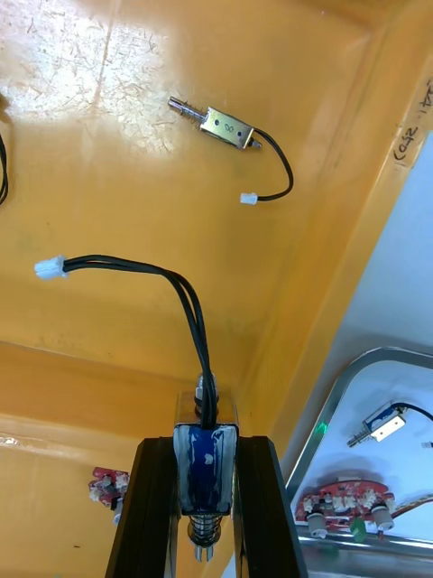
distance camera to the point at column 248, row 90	0.22m
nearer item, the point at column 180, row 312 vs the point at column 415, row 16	The point at column 415, row 16
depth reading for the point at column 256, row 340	0.28m
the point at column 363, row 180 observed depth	0.19m
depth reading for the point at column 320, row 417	0.27m
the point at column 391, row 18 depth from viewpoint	0.19m
